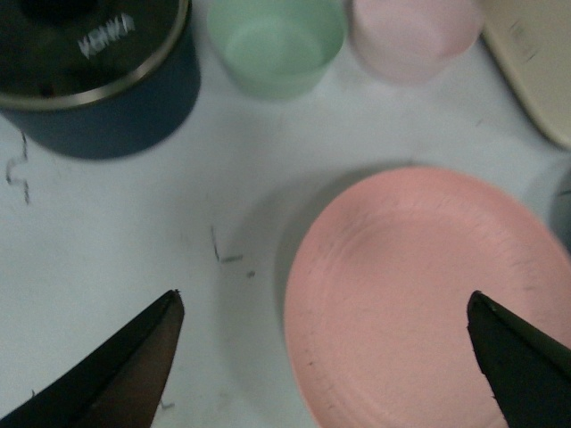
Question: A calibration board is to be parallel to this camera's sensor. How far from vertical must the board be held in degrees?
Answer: 71

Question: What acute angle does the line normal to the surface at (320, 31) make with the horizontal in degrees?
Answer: 22

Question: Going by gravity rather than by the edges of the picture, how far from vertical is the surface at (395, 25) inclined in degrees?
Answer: 79

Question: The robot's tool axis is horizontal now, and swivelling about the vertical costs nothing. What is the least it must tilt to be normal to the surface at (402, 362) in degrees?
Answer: 88

